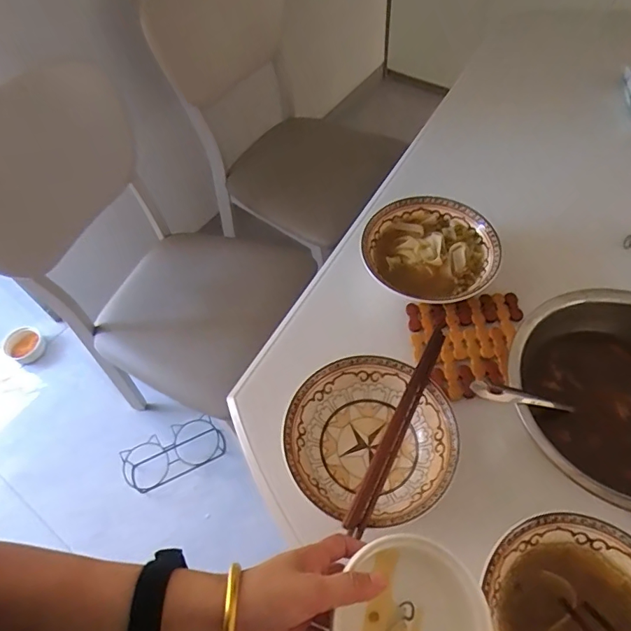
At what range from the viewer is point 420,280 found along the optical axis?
611 millimetres

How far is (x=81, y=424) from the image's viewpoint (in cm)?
140.4

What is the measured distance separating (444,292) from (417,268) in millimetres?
49

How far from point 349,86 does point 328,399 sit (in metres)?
2.140

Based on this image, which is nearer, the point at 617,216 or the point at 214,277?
the point at 617,216

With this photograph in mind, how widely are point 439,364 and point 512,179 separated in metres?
0.545

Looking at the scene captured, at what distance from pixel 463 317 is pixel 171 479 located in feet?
3.258

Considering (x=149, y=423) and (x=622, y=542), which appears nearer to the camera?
(x=622, y=542)

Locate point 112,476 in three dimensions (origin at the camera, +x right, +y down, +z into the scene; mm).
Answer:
(-569, 451, 1310)

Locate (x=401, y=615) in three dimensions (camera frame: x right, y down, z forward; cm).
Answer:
(6.9, 24.0, 37.4)

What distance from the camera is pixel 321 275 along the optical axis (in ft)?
2.246

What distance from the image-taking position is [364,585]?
0.329 metres

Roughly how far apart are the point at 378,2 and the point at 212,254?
1.615 meters

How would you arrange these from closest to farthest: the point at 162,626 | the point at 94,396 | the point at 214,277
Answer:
the point at 162,626 → the point at 214,277 → the point at 94,396

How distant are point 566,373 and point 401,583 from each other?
298mm

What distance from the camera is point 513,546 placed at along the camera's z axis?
17.04 inches

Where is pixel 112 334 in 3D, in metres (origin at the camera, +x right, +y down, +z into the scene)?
(-0.446, 0.041, 1.027)

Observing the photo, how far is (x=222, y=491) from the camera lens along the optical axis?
1.269 m

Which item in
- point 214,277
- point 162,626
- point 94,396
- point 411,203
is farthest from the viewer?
point 94,396

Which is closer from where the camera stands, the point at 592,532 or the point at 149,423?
the point at 592,532

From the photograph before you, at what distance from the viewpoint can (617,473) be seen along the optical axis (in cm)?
46.4

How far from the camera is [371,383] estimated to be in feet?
1.787

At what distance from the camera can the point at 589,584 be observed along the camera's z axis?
43.1 cm
